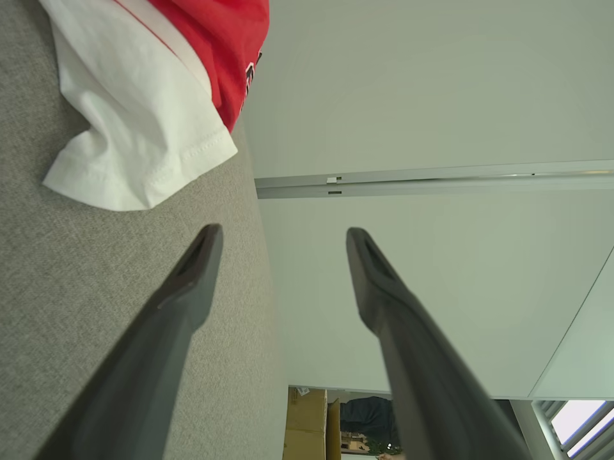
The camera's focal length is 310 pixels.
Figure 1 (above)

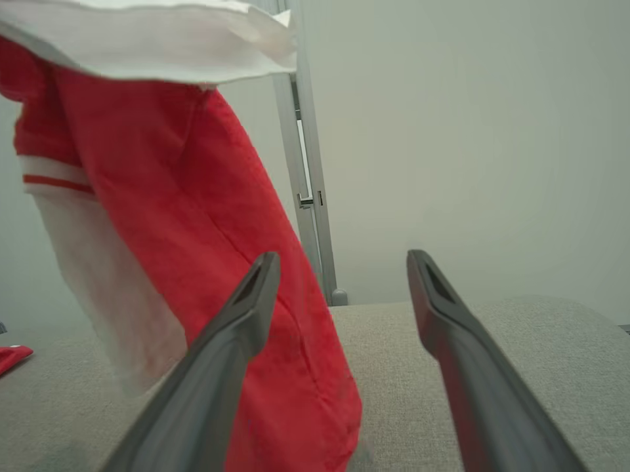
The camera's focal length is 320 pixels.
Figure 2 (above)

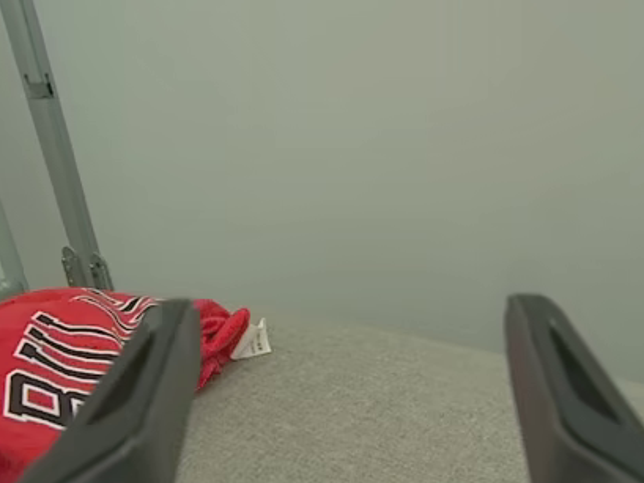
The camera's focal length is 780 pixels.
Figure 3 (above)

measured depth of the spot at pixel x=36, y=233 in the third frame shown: 0.96 meters
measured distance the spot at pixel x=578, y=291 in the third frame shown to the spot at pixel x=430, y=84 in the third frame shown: 0.22 meters
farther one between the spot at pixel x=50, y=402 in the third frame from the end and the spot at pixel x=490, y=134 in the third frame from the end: The spot at pixel x=490, y=134 in the third frame from the end
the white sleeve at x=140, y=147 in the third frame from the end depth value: 0.13 meters
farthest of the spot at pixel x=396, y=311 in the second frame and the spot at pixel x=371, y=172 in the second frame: The spot at pixel x=371, y=172 in the second frame
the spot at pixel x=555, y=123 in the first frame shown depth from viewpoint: 0.65 meters
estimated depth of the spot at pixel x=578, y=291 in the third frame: 0.65 meters
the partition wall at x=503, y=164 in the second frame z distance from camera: 0.59 meters
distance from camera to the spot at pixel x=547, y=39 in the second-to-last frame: 0.51 meters
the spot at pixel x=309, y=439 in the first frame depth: 1.20 meters
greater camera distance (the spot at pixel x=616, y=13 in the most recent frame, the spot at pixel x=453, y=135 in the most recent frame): The spot at pixel x=453, y=135 in the most recent frame
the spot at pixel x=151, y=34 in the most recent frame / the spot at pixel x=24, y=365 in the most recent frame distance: 0.53 meters
